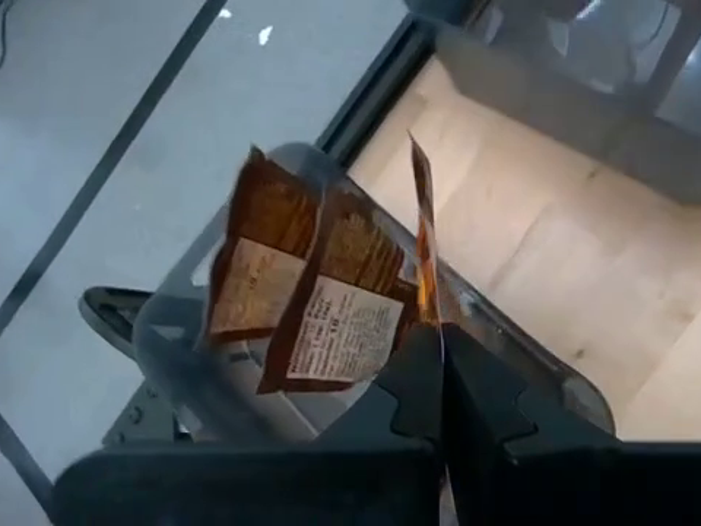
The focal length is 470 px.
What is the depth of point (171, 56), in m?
1.452
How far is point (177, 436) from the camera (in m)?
0.286
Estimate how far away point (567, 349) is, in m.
0.252
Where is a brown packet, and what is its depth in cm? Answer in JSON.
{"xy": [259, 265], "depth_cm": 18.5}
